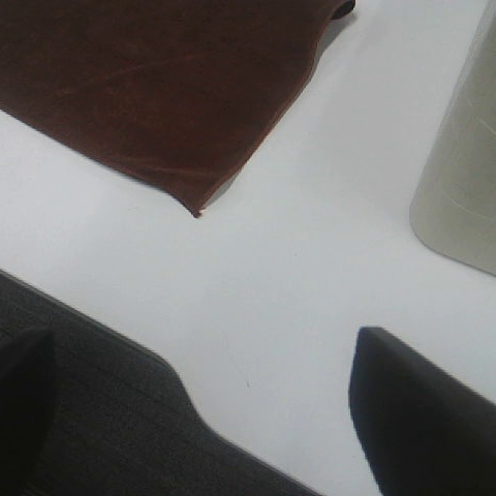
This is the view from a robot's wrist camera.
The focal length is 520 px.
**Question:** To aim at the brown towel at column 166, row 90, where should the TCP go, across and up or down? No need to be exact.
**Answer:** 24 mm to the left, 25 mm up.

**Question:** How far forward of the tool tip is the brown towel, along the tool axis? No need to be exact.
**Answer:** 368 mm.

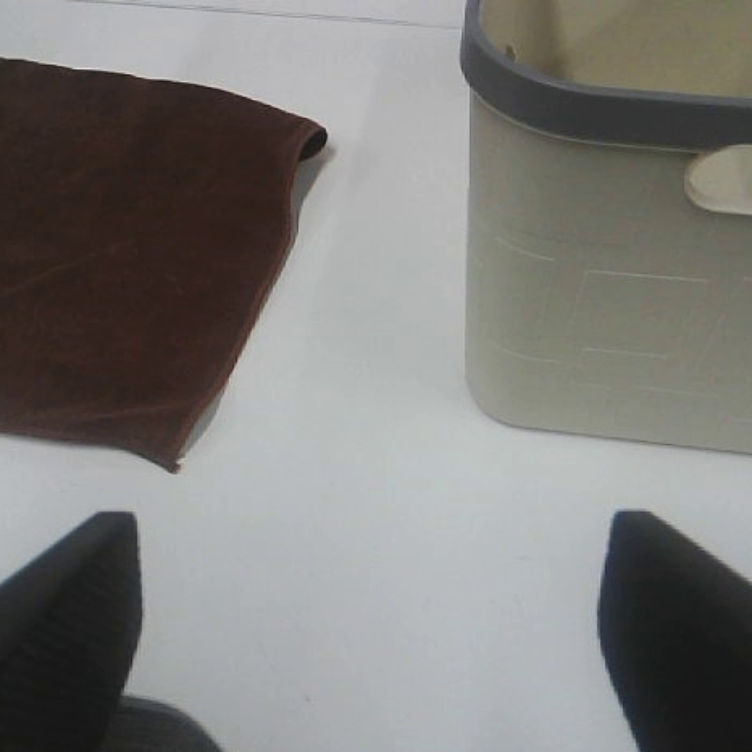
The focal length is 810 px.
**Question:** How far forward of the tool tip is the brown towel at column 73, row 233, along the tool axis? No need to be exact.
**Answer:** 407 mm.

